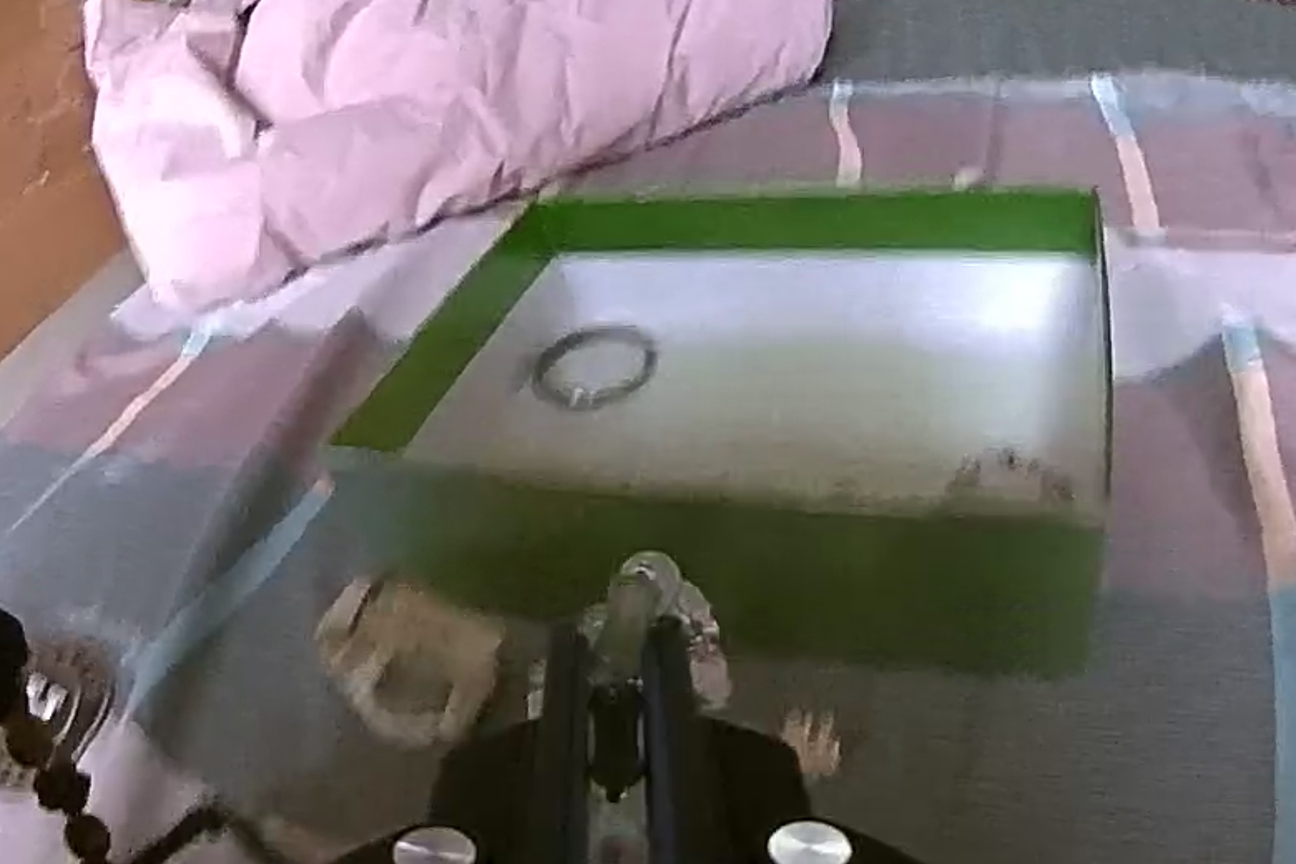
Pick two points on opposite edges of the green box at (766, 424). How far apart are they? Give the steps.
True size ~ 29.7 cm
Edges: (352, 415), (1109, 433)
Apparent size = sqrt((1109 - 352)**2 + (433 - 415)**2) = 757 px
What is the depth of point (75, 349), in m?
0.66
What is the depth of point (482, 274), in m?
0.47
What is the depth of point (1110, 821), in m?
0.25
